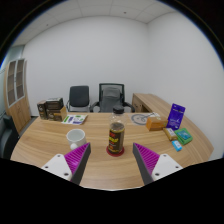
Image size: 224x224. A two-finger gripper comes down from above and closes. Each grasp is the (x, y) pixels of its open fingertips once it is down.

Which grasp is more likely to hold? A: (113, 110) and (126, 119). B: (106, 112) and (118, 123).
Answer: A

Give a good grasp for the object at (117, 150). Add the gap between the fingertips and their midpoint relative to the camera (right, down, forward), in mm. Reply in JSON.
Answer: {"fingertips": [[106, 116], [129, 114]], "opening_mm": 88, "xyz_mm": [20, 14, 312]}

